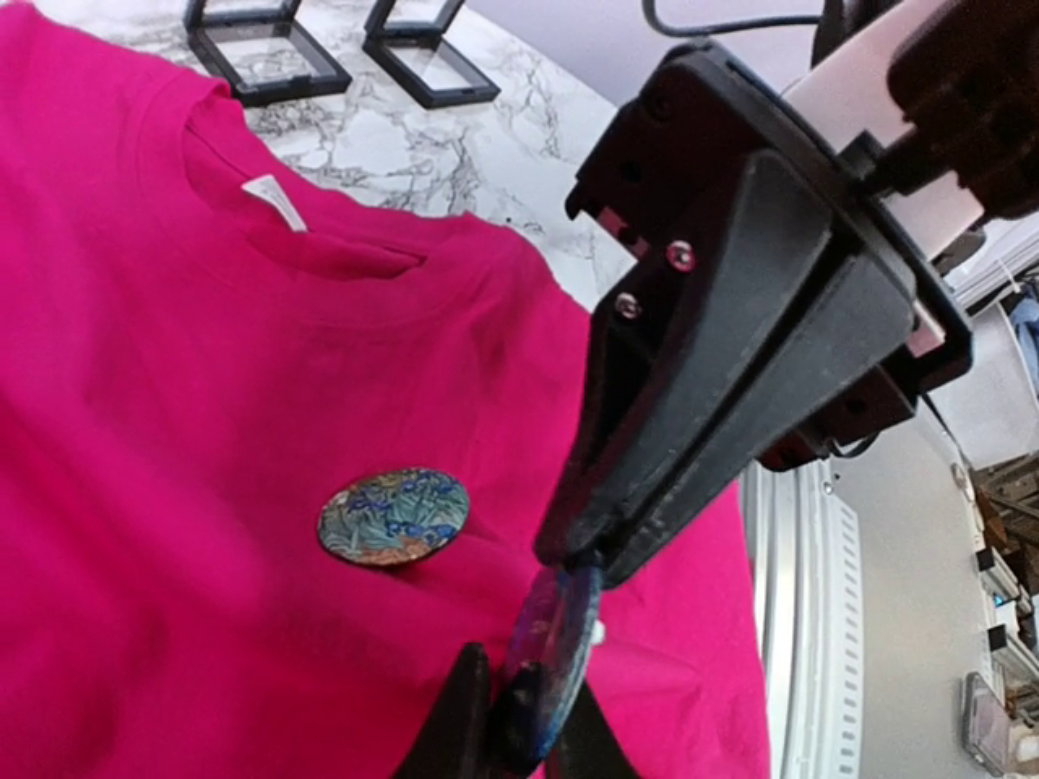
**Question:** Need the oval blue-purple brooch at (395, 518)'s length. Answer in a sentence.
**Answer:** Measured end to end, the oval blue-purple brooch at (395, 518) is approximately 0.04 m.

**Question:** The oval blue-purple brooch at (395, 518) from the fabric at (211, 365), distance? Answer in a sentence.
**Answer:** The Euclidean distance from the oval blue-purple brooch at (395, 518) to the fabric at (211, 365) measures 0.08 m.

